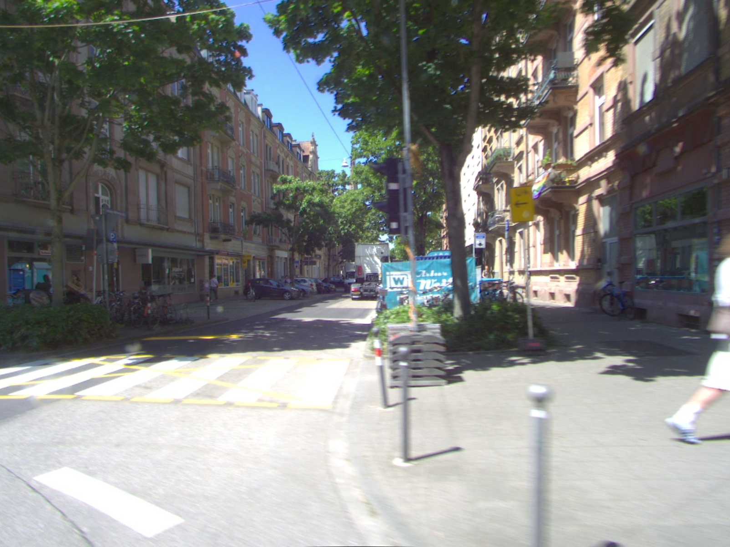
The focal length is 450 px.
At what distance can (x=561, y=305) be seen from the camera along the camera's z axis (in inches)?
676

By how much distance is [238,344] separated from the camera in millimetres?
10532

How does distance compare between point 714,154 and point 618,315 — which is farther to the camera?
point 618,315

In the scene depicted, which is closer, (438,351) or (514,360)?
(514,360)

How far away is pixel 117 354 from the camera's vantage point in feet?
30.6

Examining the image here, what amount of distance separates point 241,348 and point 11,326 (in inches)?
207

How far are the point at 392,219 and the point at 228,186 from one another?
27970 millimetres

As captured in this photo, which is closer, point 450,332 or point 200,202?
point 450,332

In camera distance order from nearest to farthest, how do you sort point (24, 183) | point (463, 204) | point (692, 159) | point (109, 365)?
point (109, 365) < point (692, 159) < point (24, 183) < point (463, 204)

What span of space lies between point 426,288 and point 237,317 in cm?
804

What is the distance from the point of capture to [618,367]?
661 centimetres

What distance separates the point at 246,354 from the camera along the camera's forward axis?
9321 millimetres

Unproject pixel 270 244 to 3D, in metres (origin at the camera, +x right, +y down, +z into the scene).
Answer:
(-9.22, -2.74, 43.58)

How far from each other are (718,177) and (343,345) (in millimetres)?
8125

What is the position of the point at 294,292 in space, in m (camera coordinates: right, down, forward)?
(-4.77, 1.22, 30.25)

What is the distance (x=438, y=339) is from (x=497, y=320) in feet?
3.97

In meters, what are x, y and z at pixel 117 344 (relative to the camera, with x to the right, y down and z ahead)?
(-6.29, 1.73, 11.23)

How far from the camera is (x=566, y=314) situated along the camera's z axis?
14.2 m

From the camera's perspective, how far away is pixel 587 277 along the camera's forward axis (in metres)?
15.0

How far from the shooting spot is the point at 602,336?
31.5 feet

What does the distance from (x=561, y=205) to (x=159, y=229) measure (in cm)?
2038

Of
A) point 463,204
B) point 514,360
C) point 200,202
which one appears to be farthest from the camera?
point 463,204

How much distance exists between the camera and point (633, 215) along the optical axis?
12.5 m
